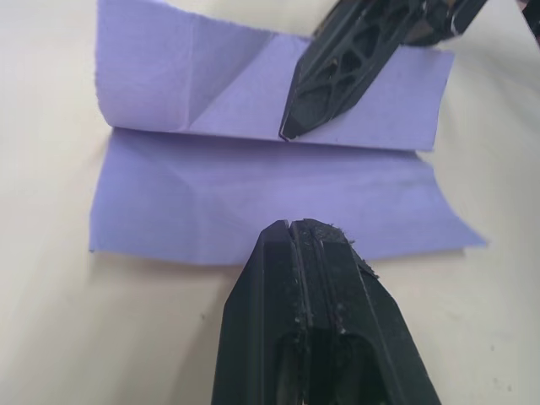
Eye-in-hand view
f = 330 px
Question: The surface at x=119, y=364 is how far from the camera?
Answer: ~8.8cm

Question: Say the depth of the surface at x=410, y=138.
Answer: ~13.8cm

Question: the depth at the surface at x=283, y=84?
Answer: ~11.4cm

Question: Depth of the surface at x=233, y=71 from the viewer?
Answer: ~10.8cm

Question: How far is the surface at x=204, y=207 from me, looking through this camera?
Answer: ~11.0cm

